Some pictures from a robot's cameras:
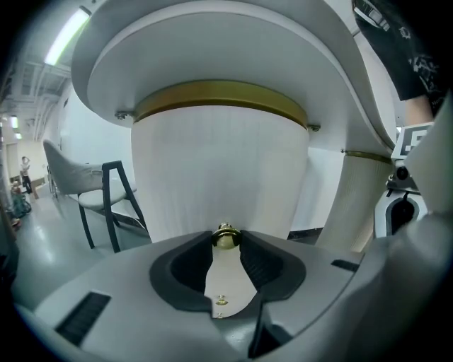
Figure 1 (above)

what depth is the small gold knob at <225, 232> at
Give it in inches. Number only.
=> 3.8
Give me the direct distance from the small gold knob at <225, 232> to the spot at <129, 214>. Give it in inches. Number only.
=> 45.3
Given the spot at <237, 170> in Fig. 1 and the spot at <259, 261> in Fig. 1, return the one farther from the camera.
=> spot at <237, 170> in Fig. 1
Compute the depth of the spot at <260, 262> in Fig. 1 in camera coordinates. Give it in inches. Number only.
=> 2.6
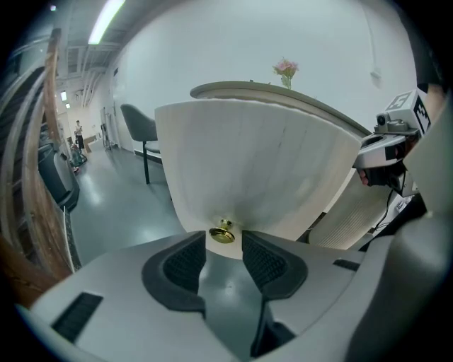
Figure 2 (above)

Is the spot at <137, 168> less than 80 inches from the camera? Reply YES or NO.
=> YES
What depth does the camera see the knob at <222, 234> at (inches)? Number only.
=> 3.8
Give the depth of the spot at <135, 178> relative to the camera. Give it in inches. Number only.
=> 43.0
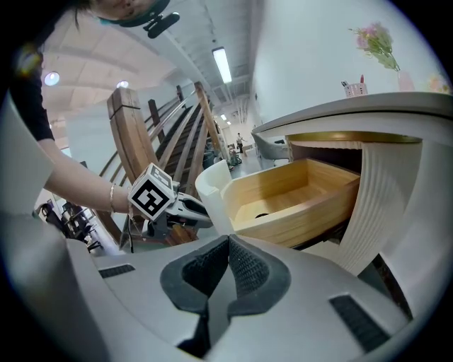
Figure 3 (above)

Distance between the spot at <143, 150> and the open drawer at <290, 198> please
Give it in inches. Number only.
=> 29.5
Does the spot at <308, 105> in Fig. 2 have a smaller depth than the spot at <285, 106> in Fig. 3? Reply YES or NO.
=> YES
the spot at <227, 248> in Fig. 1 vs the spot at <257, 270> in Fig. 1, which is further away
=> spot at <227, 248> in Fig. 1
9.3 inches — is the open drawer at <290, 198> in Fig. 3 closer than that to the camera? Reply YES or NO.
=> NO
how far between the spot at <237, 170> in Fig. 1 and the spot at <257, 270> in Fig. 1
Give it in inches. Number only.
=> 3.5
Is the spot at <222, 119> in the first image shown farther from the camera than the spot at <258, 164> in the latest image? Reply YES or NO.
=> NO
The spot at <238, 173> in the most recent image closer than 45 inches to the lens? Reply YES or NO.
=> NO
